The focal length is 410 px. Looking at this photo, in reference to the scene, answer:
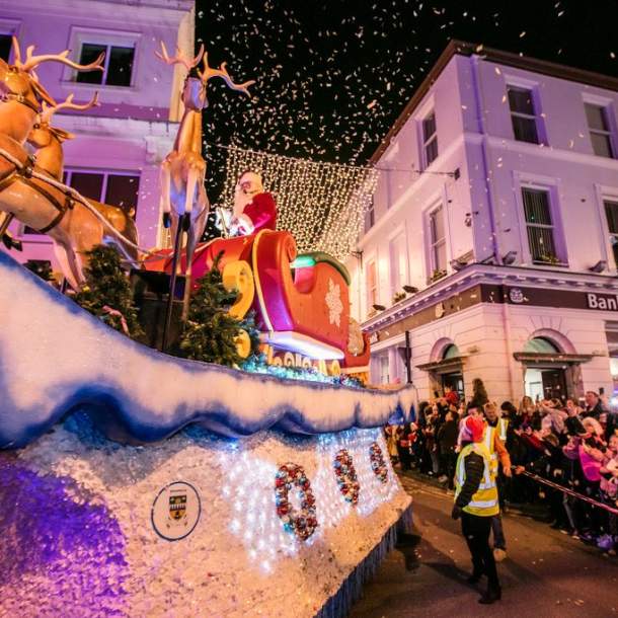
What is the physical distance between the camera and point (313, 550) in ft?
10.4

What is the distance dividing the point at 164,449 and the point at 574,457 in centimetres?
673

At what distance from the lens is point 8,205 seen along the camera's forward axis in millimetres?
3557

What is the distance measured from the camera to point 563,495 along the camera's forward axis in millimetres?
6602

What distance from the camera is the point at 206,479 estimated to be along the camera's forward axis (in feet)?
8.09

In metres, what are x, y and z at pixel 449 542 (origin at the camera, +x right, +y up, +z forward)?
(1.98, -3.30, 5.77)

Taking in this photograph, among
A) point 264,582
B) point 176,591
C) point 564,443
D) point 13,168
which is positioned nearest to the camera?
point 176,591

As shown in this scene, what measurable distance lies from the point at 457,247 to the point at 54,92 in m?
12.1

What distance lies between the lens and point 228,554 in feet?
7.98

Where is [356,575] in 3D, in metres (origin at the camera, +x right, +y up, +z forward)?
(0.42, -2.38, 3.64)

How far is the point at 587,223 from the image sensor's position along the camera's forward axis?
45.2 ft

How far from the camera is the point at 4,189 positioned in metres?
3.47

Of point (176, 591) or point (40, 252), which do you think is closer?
point (176, 591)

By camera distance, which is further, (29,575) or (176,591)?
(176,591)

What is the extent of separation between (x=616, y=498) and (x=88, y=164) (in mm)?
12132

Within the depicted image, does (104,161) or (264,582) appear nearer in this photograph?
(264,582)

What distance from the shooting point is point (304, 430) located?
3.09 m

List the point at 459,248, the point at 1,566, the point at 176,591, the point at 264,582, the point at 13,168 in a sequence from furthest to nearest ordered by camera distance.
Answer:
the point at 459,248
the point at 13,168
the point at 264,582
the point at 176,591
the point at 1,566

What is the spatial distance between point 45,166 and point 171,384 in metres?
3.32

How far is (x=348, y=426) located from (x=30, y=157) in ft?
12.2

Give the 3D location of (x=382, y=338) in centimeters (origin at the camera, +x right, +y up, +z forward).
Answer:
(340, -139, 1895)

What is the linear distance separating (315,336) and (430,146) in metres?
14.4

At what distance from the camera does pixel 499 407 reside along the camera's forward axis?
37.1 feet
